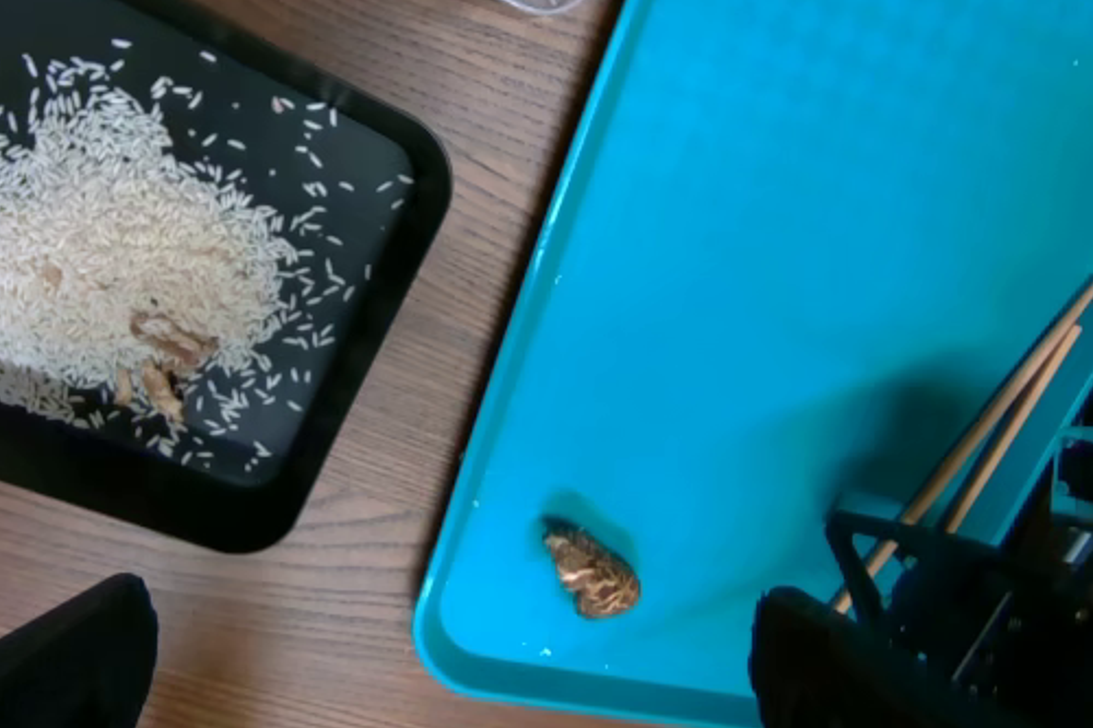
Report the longest visible dimension of the small brown food scrap at column 597, row 578. Answer in a sentence.

A ruler laid along the small brown food scrap at column 597, row 578 would read about 49 millimeters.

